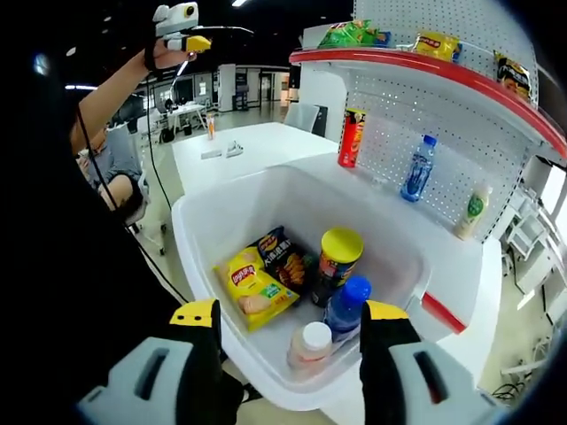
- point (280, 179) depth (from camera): 46.5 centimetres
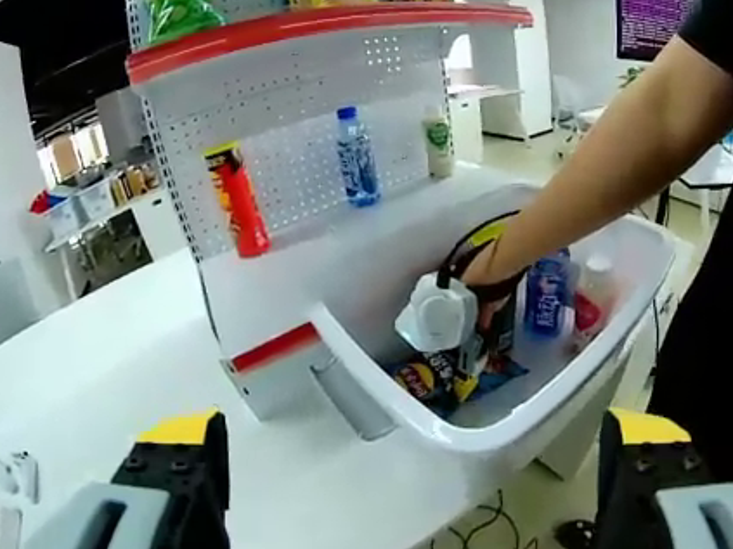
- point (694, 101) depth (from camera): 16.4 centimetres
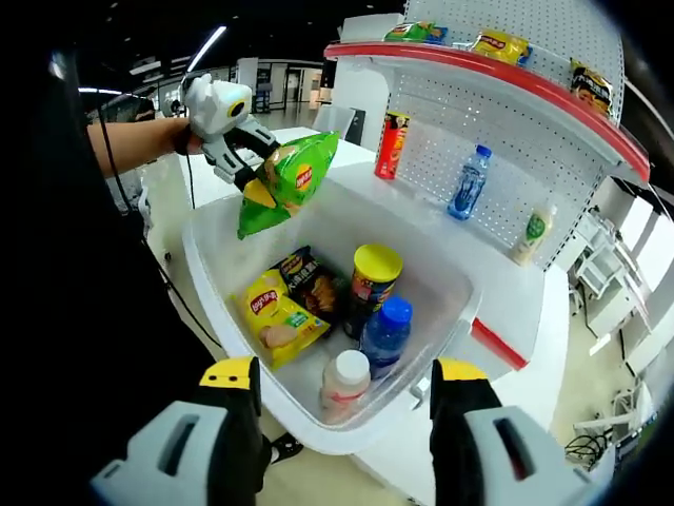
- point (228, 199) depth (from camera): 34.9 centimetres
